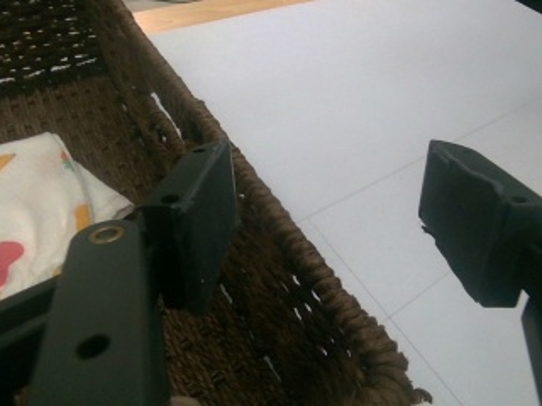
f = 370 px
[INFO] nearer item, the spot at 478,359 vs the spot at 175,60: the spot at 478,359
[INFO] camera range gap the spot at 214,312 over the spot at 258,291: 53 millimetres
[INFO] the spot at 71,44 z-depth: 349 millimetres
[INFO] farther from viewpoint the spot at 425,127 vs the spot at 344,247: the spot at 425,127
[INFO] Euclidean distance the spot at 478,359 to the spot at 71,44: 414 millimetres
